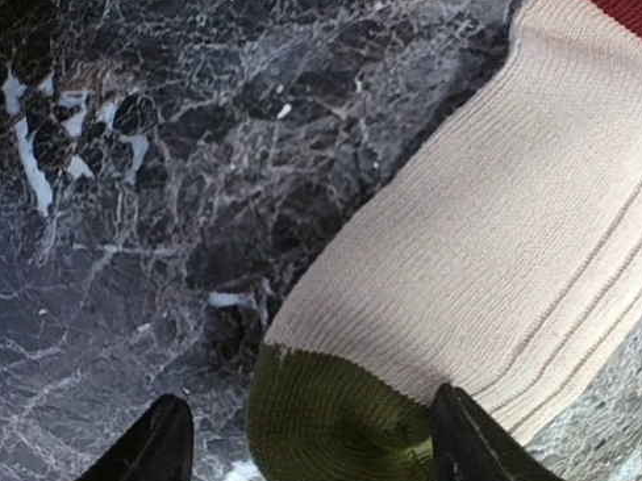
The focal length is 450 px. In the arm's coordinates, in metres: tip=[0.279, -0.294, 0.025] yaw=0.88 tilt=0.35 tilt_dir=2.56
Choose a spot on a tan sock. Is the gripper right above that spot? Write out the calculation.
Tan sock: pixel (524, 216)
Going straight down, the gripper lands at: (312, 411)
Error right in the picture: about 0.047 m
Error up in the picture: about 0.042 m
Picture right, in the arm's axes = (cos(yaw), sin(yaw)) = (cos(0.88), sin(0.88)) = (0.637, 0.771)
Picture up, in the arm's axes = (-sin(yaw), cos(yaw)) = (-0.771, 0.637)
Move = error right * picture right + error up * picture up = 0.047 * (0.637, 0.771) + 0.042 * (-0.771, 0.637) = (-0.002, 0.063) m
Goal = tip + move = (0.279, -0.294) + (-0.002, 0.063) = (0.277, -0.231) m
Distance to move = sqrt((-0.002)^2 + 0.063^2) = 0.063 m
Lined up (within 0.02 m)? 0.063 >= 0.02, so no
